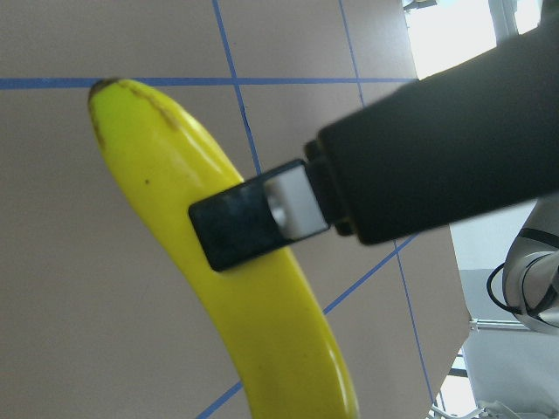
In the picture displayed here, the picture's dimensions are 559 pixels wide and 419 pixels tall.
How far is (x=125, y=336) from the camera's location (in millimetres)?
420

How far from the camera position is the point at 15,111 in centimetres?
36.6

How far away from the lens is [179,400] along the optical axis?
459 millimetres

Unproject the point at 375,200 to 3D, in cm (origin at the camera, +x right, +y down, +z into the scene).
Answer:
(1.9, -0.2, 8.1)

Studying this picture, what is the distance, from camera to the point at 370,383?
78.8 centimetres

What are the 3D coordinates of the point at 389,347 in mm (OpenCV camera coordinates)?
(233, 291, 863)

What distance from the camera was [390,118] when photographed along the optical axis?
7.7cm

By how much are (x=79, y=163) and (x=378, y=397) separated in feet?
2.30

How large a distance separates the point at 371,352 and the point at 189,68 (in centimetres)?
62.0

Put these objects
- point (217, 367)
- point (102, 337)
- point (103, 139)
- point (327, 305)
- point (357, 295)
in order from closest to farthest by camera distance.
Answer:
point (103, 139) < point (102, 337) < point (217, 367) < point (327, 305) < point (357, 295)

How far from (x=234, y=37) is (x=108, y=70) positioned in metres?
0.23

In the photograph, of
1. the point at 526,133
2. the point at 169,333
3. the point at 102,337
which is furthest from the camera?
the point at 169,333

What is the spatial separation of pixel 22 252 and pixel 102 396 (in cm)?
15.9

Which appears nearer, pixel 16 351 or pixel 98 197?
pixel 16 351

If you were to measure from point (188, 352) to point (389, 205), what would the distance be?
0.45 m

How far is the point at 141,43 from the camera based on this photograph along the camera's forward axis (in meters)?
0.48

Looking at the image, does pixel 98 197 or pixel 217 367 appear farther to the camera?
pixel 217 367

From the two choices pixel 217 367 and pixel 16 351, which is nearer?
pixel 16 351

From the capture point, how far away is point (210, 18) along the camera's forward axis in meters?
0.57

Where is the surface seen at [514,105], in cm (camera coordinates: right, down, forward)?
(3.9, -1.8, 6.8)

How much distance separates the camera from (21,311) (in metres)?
0.35

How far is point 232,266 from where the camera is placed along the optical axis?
113mm
